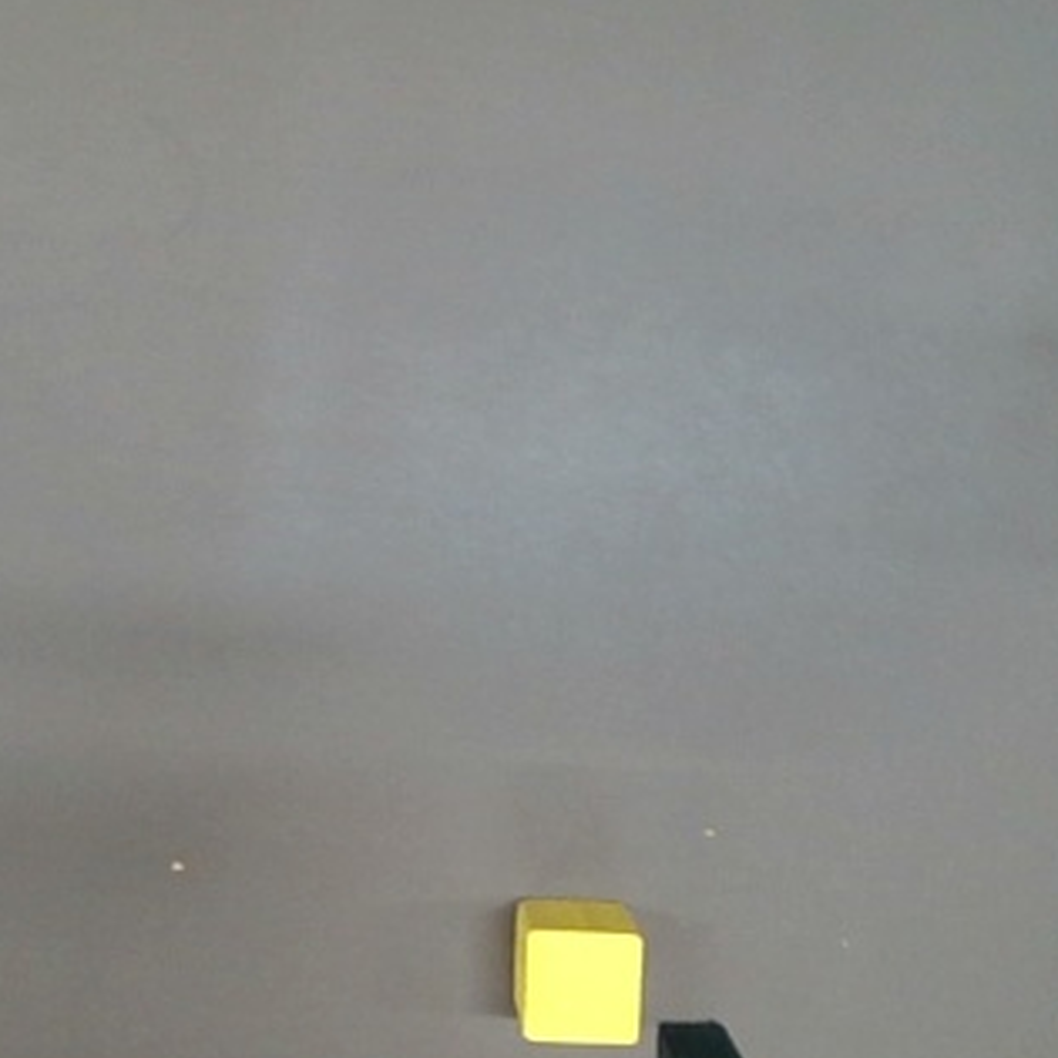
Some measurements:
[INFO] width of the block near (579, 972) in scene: 5.6 cm
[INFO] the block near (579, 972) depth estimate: 55.7 cm
